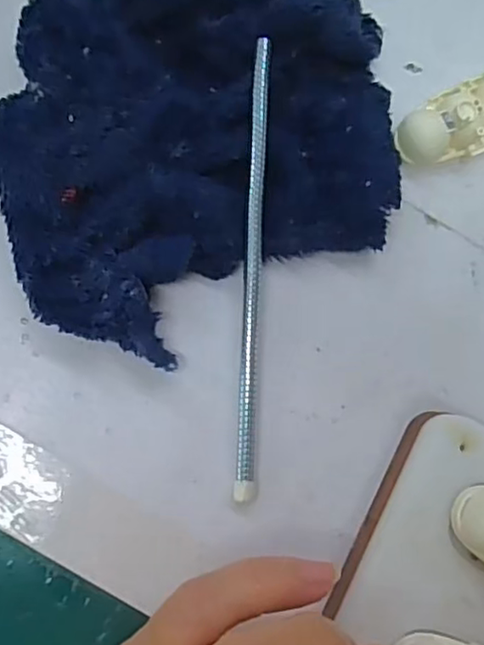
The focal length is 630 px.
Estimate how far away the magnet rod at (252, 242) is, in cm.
19.7
